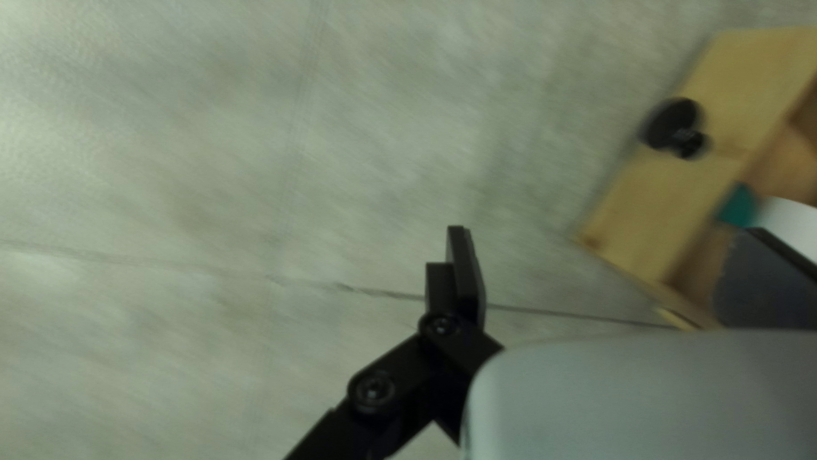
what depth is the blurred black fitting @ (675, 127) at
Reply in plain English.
Around 240 mm.
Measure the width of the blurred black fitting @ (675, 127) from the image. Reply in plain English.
Somewhere near 31 mm.
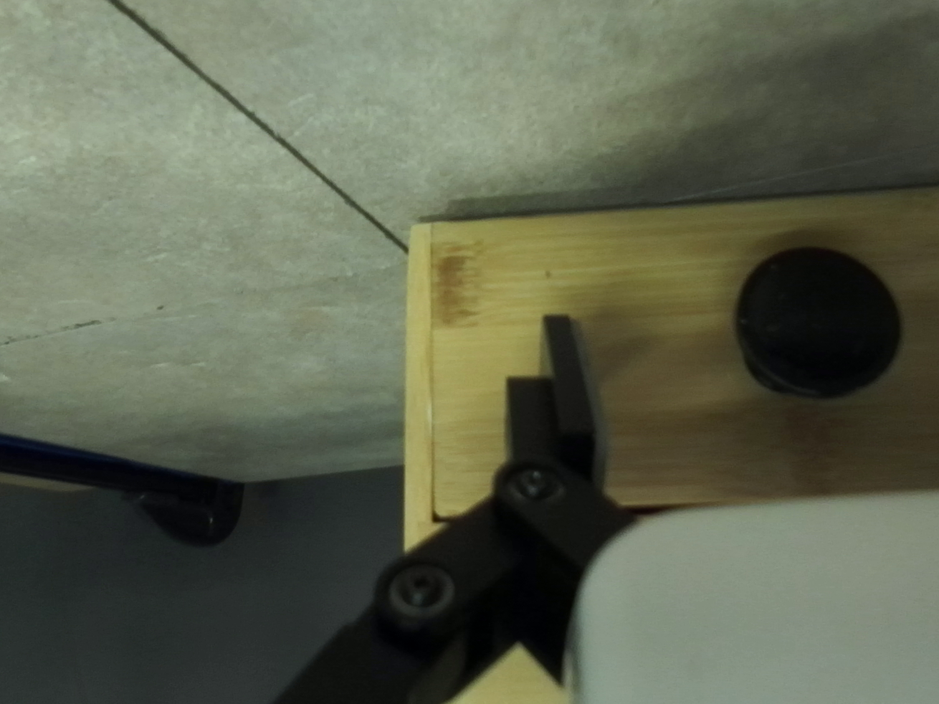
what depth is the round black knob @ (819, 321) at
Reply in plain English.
Around 162 mm.
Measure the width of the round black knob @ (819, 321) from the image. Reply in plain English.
Somewhere near 33 mm.
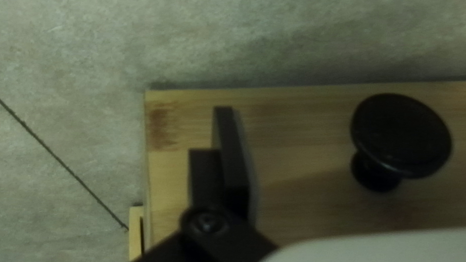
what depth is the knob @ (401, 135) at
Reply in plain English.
Around 162 mm.
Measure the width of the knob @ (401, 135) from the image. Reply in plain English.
Somewhere near 30 mm.
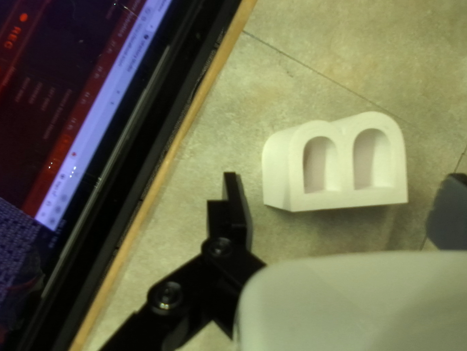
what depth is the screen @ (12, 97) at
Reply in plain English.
Around 213 mm.
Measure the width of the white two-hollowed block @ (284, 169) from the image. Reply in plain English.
Somewhere near 43 mm.
